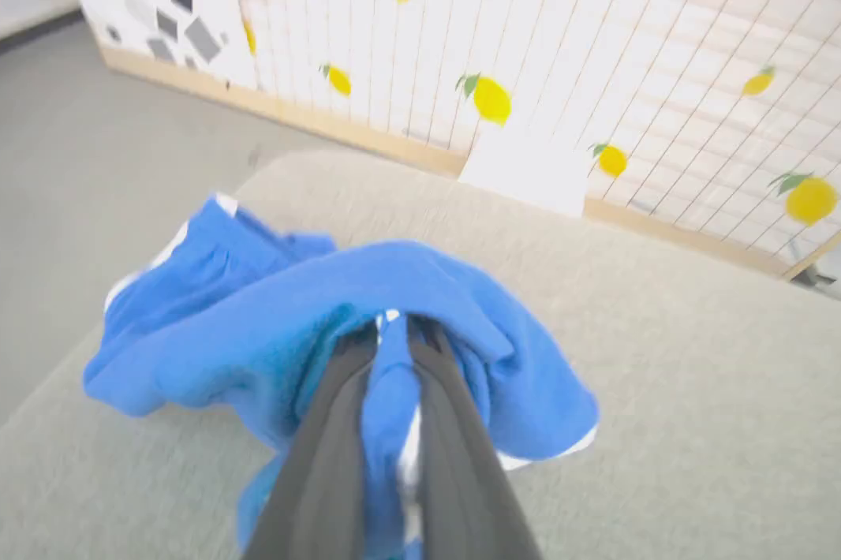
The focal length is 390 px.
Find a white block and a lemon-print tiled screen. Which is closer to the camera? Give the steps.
White block: pixel (529, 173), depth ≈ 72.3 cm
Lemon-print tiled screen: pixel (584, 69), depth ≈ 65.4 cm
Depths: 65.4 < 72.3
Closer: lemon-print tiled screen
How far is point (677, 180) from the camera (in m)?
0.71
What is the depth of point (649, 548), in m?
0.17
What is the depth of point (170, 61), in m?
1.02
